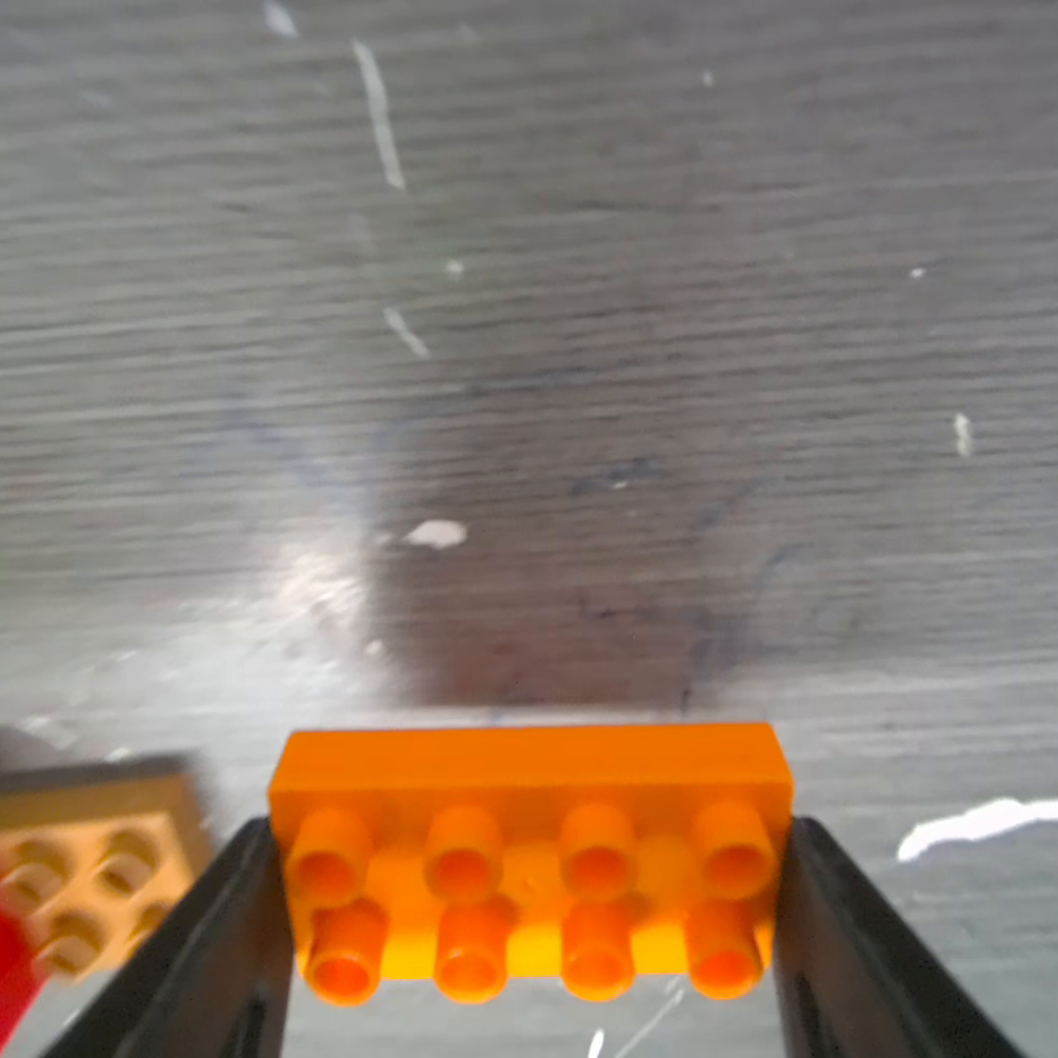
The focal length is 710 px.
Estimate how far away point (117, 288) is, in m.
0.099
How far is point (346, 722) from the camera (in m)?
0.122
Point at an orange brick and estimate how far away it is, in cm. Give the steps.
Position in the image: (578, 854)
Opposite edges: (284, 868), (781, 859)
Size in pixels = √((781 − 284)² + (868 − 859)²) = 497 px
True size ≈ 5.7 cm
Depth = focal length × true size / size in pixels = 710 × 5.7 / 497 = 8.1 cm
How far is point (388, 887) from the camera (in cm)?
8.4
